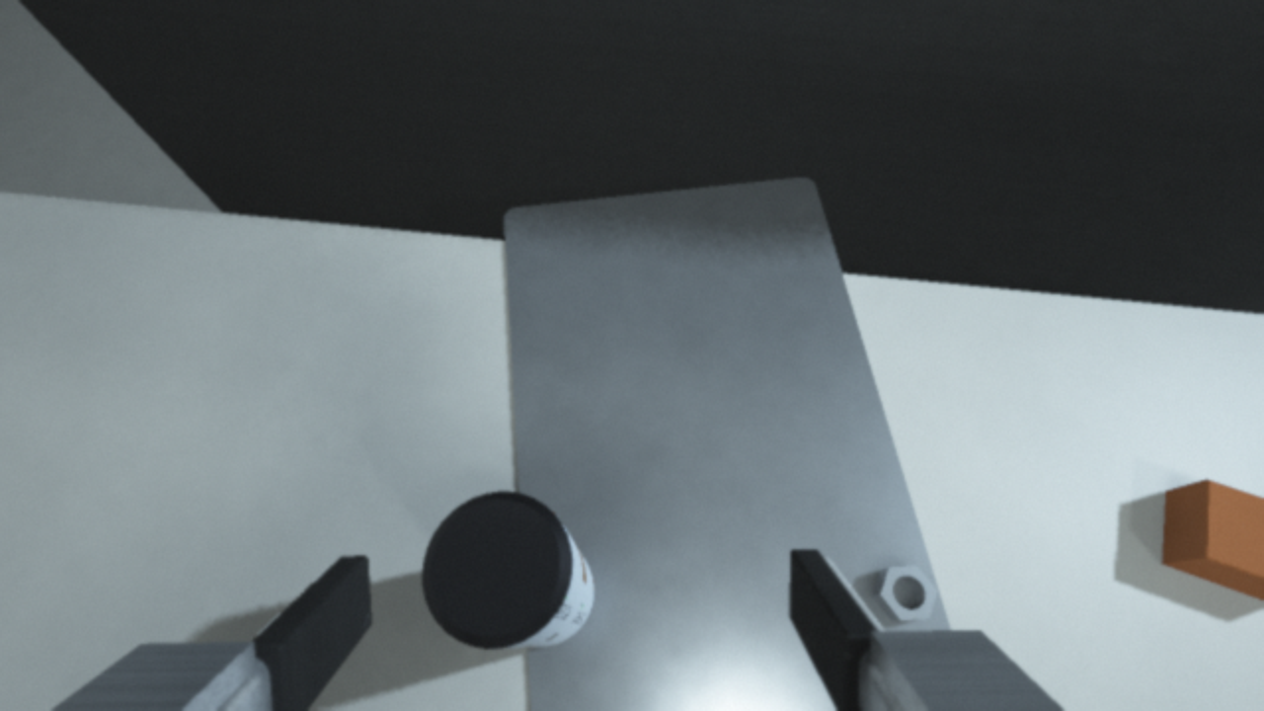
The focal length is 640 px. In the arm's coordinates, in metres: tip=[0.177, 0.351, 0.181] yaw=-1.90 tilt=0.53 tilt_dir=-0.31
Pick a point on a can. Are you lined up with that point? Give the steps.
Can: pixel (506, 575)
Going straight down, the gripper lands at: (612, 619)
Gap right in the picture ≈ -0.032 m
Gap up in the picture ≈ 0.010 m
Picture right, in the arm's axes = (cos(yaw), sin(yaw)) = (cos(-1.90), sin(-1.90)) = (-0.323, -0.946)
Picture up, in the arm's axes = (-sin(yaw), cos(yaw)) = (0.946, -0.323)
Move = gap right × picture right + gap up × picture up = -0.032 × (-0.323, -0.946) + 0.010 × (0.946, -0.323) = (0.020, 0.027) m
New position = tip + move = (0.177, 0.351) + (0.020, 0.027) = (0.197, 0.378) m
Distance to move = √(0.020² + 0.027²) = 0.034 m
Lined up (within 0.02 m)? 0.034 ≥ 0.02, so no
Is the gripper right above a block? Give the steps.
Block: pixel (1215, 536)
Going straight down, the gripper lands at: (612, 619)
Gap right in the picture ≈ 0.310 m
Gap up in the picture ≈ 0.034 m
Picture right, in the arm's axes = (cos(yaw), sin(yaw)) = (cos(-1.90), sin(-1.90)) = (-0.323, -0.946)
Picture up, in the arm's axes = (-sin(yaw), cos(yaw)) = (0.946, -0.323)
Move = gap right × picture right + gap up × picture up = 0.310 × (-0.323, -0.946) + 0.034 × (0.946, -0.323) = (-0.068, -0.304) m
New position = tip + move = (0.177, 0.351) + (-0.068, -0.304) = (0.109, 0.047) m
Distance to move = √((-0.068)² + (-0.304)²) = 0.312 m
Lined up (within 0.02 m)? 0.312 ≥ 0.02, so no
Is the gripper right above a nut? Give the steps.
Nut: pixel (919, 587)
Going straight down, the gripper lands at: (612, 619)
Gap right in the picture ≈ 0.162 m
Gap up in the picture ≈ 0.013 m
Picture right, in the arm's axes = (cos(yaw), sin(yaw)) = (cos(-1.90), sin(-1.90)) = (-0.323, -0.946)
Picture up, in the arm's axes = (-sin(yaw), cos(yaw)) = (0.946, -0.323)
Move = gap right × picture right + gap up × picture up = 0.162 × (-0.323, -0.946) + 0.013 × (0.946, -0.323) = (-0.040, -0.157) m
New position = tip + move = (0.177, 0.351) + (-0.040, -0.157) = (0.137, 0.194) m
Distance to move = √((-0.040)² + (-0.157)²) = 0.162 m
Lined up (within 0.02 m)? 0.162 ≥ 0.02, so no
